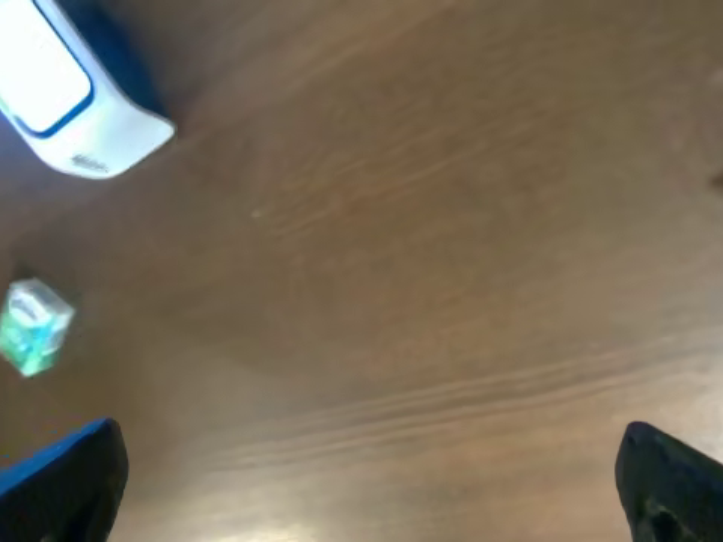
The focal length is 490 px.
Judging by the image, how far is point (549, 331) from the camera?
326 millimetres

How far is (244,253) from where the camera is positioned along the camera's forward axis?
0.392 meters

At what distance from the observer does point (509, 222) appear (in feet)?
1.066

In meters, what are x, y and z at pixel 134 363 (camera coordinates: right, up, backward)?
(-0.205, -0.084, -0.443)

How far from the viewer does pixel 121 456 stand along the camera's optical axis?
96 millimetres

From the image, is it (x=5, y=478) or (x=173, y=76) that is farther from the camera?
(x=173, y=76)

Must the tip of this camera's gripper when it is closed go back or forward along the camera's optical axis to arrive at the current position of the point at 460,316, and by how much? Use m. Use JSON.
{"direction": "forward", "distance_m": 0.249}

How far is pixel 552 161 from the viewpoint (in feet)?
1.024

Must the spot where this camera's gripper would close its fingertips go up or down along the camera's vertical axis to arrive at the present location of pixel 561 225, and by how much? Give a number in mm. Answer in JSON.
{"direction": "up", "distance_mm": 64}

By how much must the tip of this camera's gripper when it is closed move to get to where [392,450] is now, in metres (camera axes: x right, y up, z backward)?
(0.023, -0.103, -0.279)

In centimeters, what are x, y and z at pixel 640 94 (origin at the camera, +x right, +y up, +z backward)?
(16.9, 10.7, -29.1)

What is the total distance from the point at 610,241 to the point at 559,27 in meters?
0.138

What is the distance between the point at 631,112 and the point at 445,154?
116mm

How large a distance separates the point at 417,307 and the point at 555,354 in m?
0.098

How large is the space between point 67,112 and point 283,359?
24.0 cm

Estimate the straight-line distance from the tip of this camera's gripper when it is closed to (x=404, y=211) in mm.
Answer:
265

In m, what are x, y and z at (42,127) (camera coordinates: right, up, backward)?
(-0.232, 0.105, -0.355)

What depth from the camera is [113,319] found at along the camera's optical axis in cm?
44.4

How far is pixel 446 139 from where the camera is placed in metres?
0.331

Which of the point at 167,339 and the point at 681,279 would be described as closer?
the point at 681,279

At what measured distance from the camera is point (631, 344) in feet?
1.020

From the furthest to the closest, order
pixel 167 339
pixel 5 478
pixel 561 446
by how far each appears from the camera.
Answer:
pixel 167 339 > pixel 561 446 > pixel 5 478

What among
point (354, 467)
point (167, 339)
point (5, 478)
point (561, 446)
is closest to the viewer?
point (5, 478)

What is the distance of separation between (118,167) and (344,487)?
0.321m

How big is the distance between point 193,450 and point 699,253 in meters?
0.418

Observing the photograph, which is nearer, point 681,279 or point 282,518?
point 681,279

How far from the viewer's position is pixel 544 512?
13.50 inches
